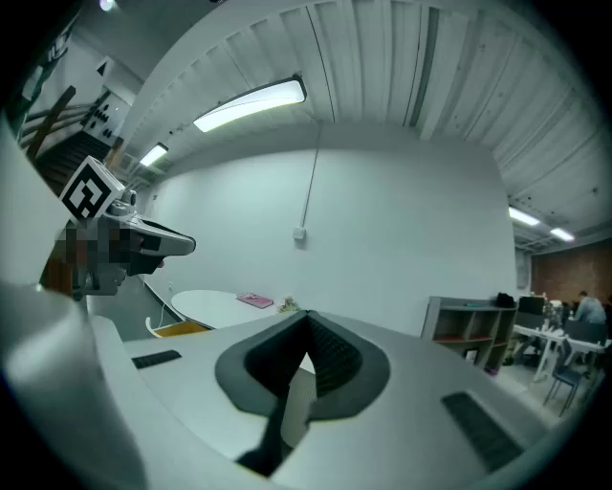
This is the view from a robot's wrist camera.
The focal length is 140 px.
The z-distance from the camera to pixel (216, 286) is 1.247 meters.
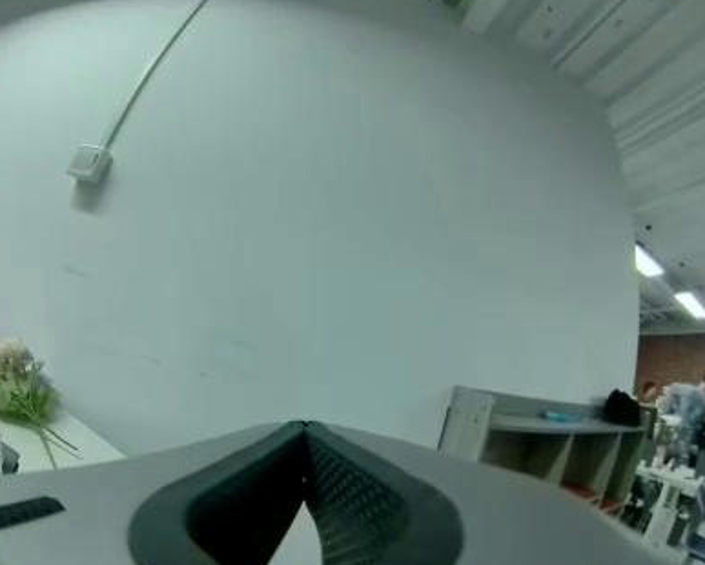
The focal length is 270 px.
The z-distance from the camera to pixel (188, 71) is 0.575 meters.
